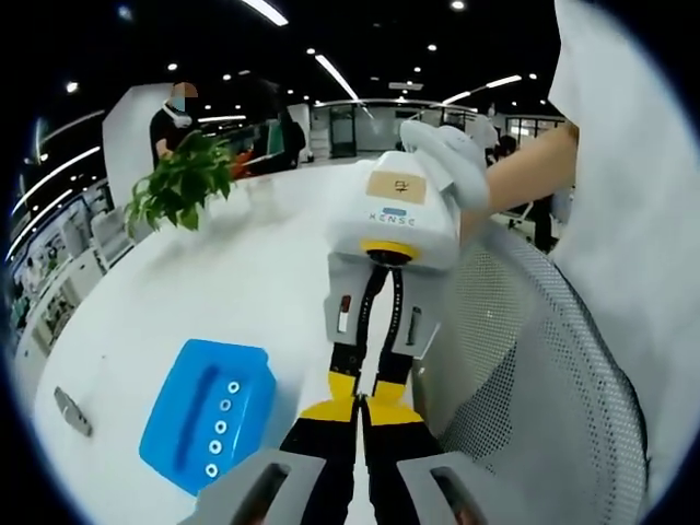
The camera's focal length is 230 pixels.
What's the distance to the surface at (x=278, y=252) from the camera position? Tell me briefly.
48.1 centimeters from the camera.

From the camera, how far is the surface at (x=555, y=356)? Tell me briefly.
Roughly 12.6 centimeters.

Which one's nearer, the surface at (x=381, y=198) or the surface at (x=186, y=252)? Tell me briefly.
The surface at (x=381, y=198) is in front.

Quick one: depth of the surface at (x=177, y=205)? Tell me briefly.
Around 43.1 centimeters.

